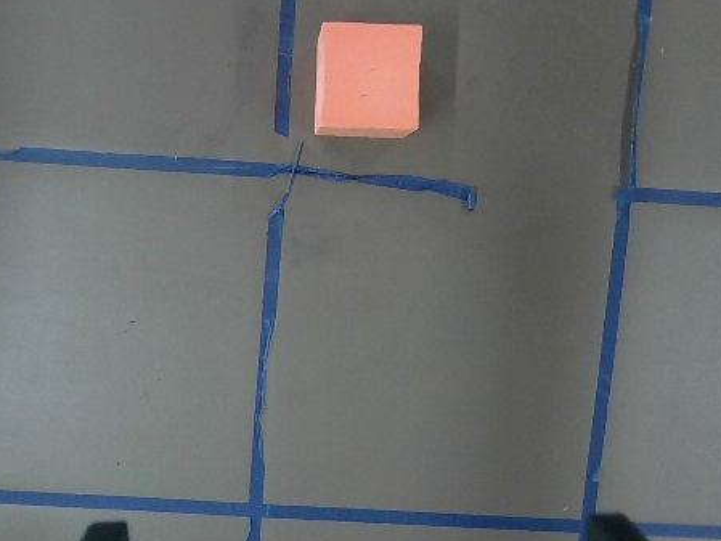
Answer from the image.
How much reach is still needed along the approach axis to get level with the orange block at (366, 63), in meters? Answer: 0.293 m forward.
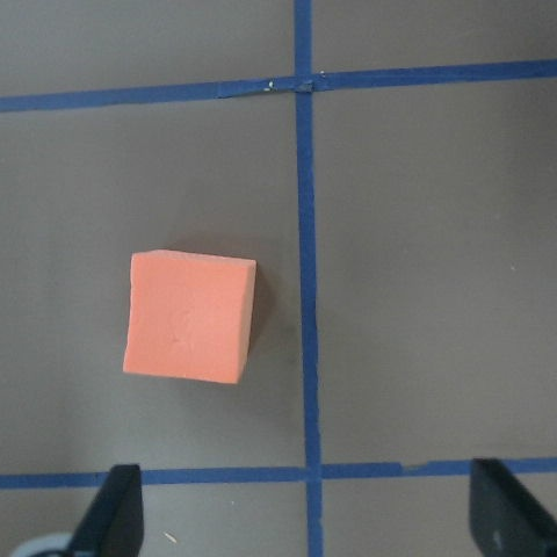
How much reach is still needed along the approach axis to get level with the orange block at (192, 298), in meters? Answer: 0.112 m forward.
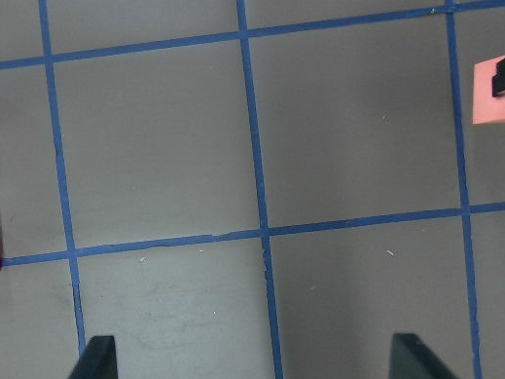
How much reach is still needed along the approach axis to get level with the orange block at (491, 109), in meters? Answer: 0.284 m forward.
